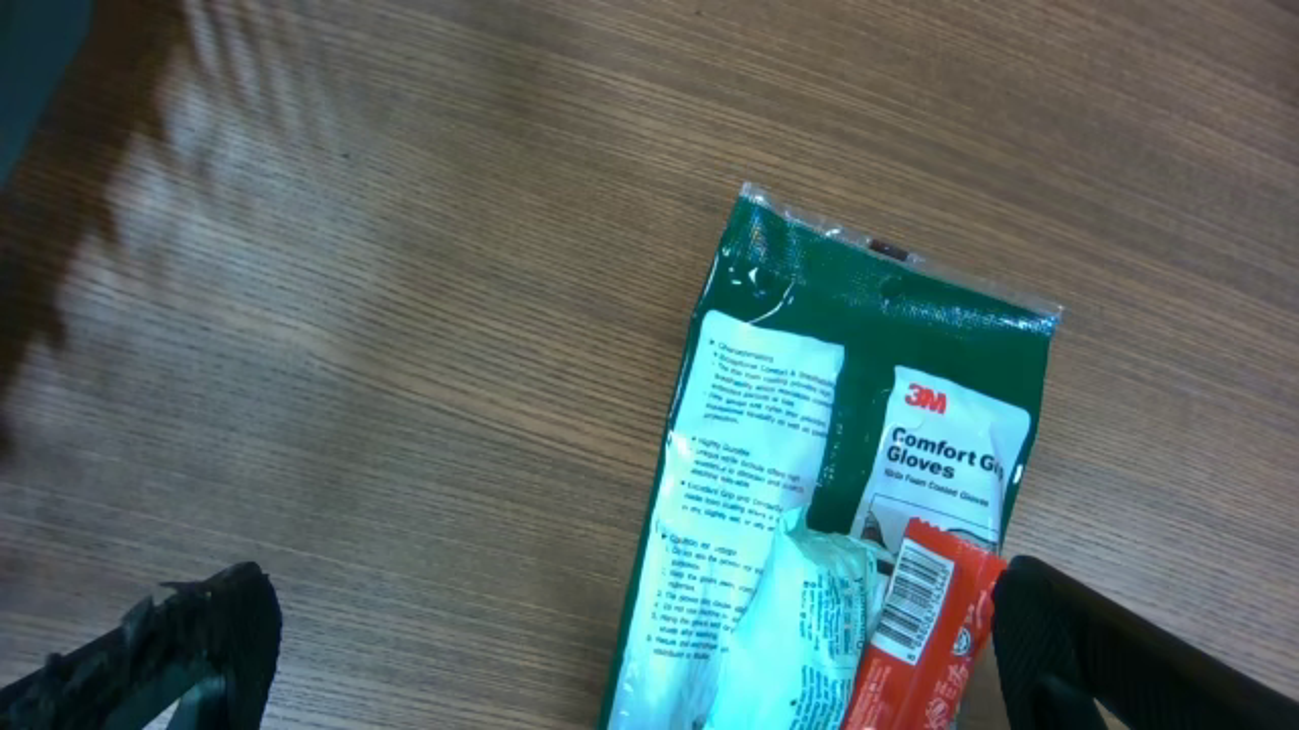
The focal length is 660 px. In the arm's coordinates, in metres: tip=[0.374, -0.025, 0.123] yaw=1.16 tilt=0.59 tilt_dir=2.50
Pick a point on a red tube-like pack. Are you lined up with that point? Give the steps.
Red tube-like pack: at (936, 621)
Where the gripper would land: (588, 509)
Offset right in the picture: about 0.097 m
Offset up in the picture: about -0.028 m
Picture right, in the arm's axes = (cos(yaw), sin(yaw)) = (cos(1.16), sin(1.16)) = (0.399, 0.917)
Picture up, in the arm's axes = (-sin(yaw), cos(yaw)) = (-0.917, 0.399)
Move = offset right * picture right + offset up * picture up = 0.097 * (0.399, 0.917) + (-0.028) * (-0.917, 0.399) = (0.064, 0.078) m
New position = tip + move = (0.374, -0.025) + (0.064, 0.078) = (0.438, 0.053) m
Distance to move = sqrt(0.064^2 + 0.078^2) = 0.101 m
Lined up (within 0.02 m)? 0.101 >= 0.02, so no
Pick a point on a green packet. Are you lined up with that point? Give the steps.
Green packet: at (859, 398)
Where the gripper would land: (588, 509)
Offset right in the picture: about 0.093 m
Offset up in the picture: about 0.038 m
Picture right, in the arm's axes = (cos(yaw), sin(yaw)) = (cos(1.16), sin(1.16)) = (0.399, 0.917)
Picture up, in the arm's axes = (-sin(yaw), cos(yaw)) = (-0.917, 0.399)
Move = offset right * picture right + offset up * picture up = 0.093 * (0.399, 0.917) + 0.038 * (-0.917, 0.399) = (0.002, 0.100) m
New position = tip + move = (0.374, -0.025) + (0.002, 0.100) = (0.376, 0.075) m
Distance to move = sqrt(0.002^2 + 0.100^2) = 0.100 m
Lined up (within 0.02 m)? 0.100 >= 0.02, so no
